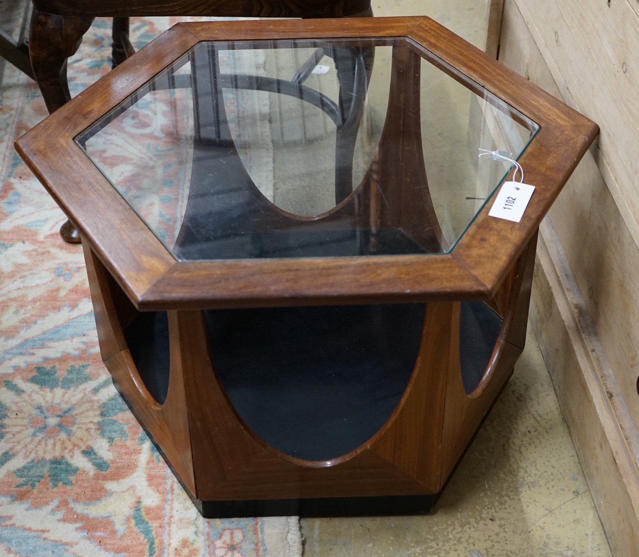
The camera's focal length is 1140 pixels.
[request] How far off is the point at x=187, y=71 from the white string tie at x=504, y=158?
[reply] 1.5 ft
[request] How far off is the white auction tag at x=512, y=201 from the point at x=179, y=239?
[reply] 1.2 ft
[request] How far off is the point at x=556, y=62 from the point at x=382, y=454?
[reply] 1.9 ft
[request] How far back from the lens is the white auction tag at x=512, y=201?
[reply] 4.0 ft
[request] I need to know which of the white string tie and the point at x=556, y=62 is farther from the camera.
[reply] the point at x=556, y=62
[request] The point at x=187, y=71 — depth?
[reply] 4.9 ft
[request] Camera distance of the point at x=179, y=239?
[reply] 4.0 ft
